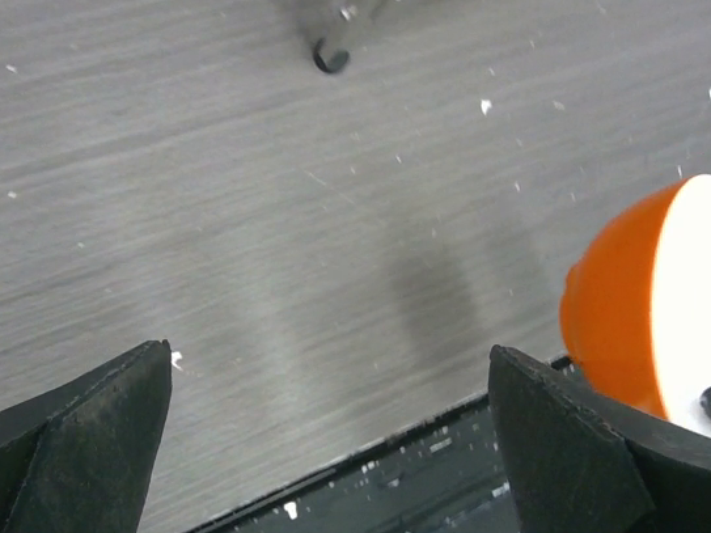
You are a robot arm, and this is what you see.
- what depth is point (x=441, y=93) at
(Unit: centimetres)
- approx. 41 cm
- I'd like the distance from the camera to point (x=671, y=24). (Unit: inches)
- approx. 19 in
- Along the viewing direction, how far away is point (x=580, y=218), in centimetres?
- approx. 44 cm
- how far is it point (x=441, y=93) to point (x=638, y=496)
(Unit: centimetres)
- approx. 37 cm
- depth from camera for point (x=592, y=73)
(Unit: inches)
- approx. 18 in
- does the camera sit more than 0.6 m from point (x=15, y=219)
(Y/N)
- N
